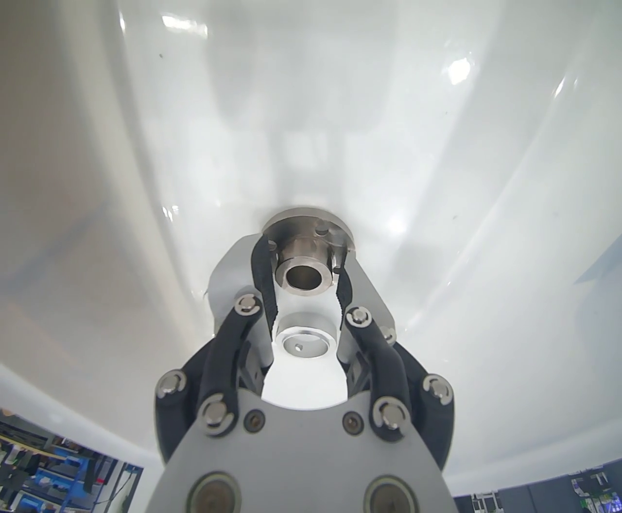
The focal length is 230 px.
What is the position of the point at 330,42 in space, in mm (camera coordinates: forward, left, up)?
(78, -10, 77)

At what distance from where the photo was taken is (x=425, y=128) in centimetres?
9.4

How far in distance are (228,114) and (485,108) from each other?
0.105 meters

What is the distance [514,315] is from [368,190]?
0.145 metres

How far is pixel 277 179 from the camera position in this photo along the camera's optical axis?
0.114 m

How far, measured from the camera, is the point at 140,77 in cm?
8.8

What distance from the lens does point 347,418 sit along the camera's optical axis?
0.062 meters

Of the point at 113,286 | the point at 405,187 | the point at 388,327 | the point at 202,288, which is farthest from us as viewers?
the point at 202,288

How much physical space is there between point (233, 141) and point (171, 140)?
0.097 ft

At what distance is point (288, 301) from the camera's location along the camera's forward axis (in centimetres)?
17.4

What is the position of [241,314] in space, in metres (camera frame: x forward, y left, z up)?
(0.081, 0.022, -0.019)

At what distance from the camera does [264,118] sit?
0.096 metres

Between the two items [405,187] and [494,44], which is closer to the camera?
[494,44]

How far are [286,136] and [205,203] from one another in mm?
56

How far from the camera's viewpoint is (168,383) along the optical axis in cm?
7.0

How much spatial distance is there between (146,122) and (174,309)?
0.130 metres

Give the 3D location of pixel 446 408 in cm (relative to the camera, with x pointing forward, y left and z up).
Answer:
(6.6, -4.2, -4.4)

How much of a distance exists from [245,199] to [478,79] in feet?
0.363

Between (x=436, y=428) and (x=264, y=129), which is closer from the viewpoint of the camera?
(x=436, y=428)

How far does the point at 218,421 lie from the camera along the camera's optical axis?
5.8cm

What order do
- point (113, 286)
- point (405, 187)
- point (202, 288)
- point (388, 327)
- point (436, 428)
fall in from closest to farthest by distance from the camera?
1. point (436, 428)
2. point (388, 327)
3. point (405, 187)
4. point (113, 286)
5. point (202, 288)

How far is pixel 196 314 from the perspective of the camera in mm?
188

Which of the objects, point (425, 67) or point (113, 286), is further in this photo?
point (113, 286)
